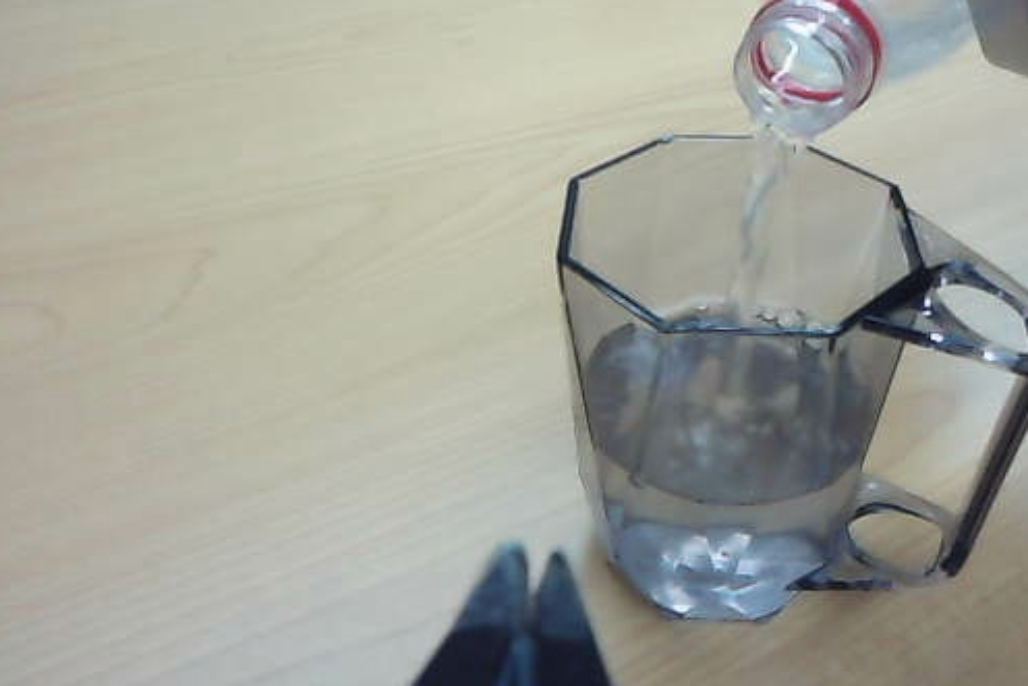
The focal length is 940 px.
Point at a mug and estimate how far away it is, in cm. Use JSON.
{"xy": [734, 378], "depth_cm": 18.6}
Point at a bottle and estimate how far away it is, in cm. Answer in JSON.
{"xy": [867, 5], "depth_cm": 22.2}
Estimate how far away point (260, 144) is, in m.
0.443
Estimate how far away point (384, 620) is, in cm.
24.0
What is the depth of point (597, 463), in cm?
22.1
